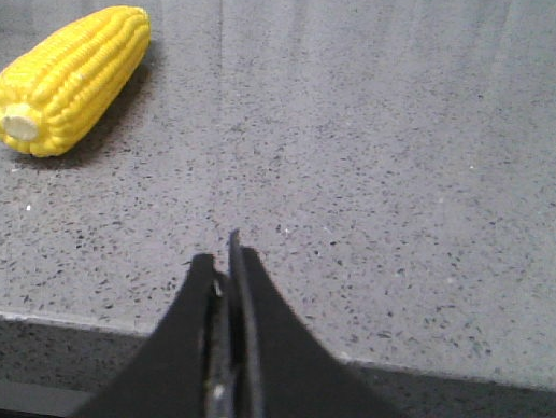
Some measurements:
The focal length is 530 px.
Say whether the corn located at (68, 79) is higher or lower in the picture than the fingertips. In the picture, the corn located at (68, 79) appears higher than the fingertips.
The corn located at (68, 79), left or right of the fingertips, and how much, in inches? 3.0 inches to the left, roughly.
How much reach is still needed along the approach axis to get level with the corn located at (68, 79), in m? Still 0.157 metres.
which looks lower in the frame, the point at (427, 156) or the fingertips In the frame, the fingertips appear lower than the point at (427, 156).
